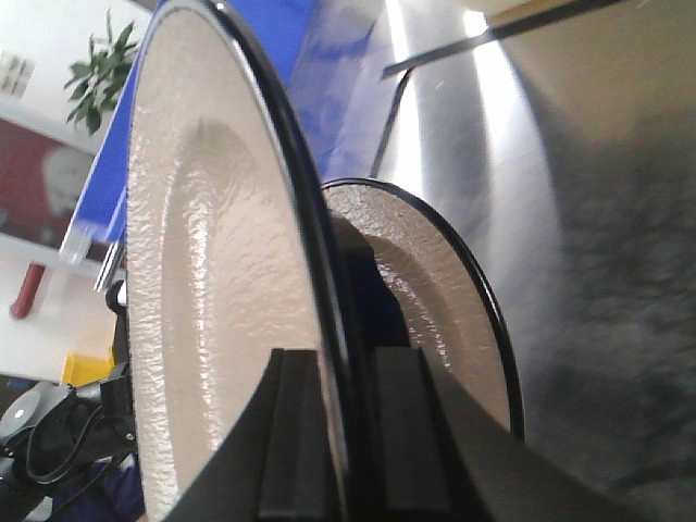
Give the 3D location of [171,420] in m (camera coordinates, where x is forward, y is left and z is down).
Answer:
(0.238, 0.078, 0.078)

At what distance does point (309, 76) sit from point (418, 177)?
1.183ft

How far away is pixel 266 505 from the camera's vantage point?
2.70 inches

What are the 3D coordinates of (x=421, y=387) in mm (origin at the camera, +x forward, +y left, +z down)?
(92, -12, 25)

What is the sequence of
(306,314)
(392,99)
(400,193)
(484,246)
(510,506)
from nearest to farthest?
(510,506) < (306,314) < (400,193) < (484,246) < (392,99)

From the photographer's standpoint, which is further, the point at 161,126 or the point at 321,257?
the point at 161,126

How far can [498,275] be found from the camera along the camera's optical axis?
0.391 m

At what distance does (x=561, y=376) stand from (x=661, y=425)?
6.0 centimetres

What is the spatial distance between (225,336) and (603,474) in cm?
21.7

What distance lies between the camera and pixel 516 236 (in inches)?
15.31

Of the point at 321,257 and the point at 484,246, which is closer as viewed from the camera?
the point at 321,257

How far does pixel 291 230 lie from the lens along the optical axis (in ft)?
0.328

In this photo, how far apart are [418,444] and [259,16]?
82.5cm

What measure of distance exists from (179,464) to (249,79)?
18.3cm

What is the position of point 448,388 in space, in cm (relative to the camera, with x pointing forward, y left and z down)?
(9.4, -1.7, 2.5)

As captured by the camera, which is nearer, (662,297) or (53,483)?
(662,297)

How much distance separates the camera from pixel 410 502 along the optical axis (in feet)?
0.221

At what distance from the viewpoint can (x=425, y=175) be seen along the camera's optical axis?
0.512 meters

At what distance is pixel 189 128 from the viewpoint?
19.9 centimetres

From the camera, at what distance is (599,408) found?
0.977 feet

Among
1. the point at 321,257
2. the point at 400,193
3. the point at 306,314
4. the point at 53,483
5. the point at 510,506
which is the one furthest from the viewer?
the point at 53,483

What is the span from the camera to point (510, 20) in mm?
494

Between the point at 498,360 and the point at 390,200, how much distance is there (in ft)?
0.306
